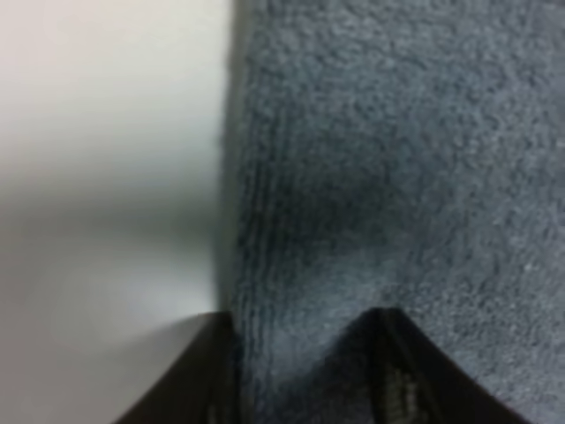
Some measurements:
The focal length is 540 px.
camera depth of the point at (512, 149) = 4 inches.
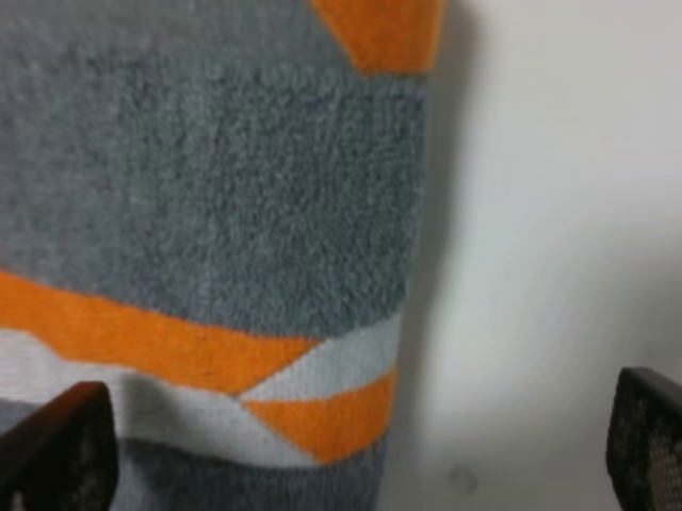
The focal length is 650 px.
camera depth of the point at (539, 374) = 6 inches.
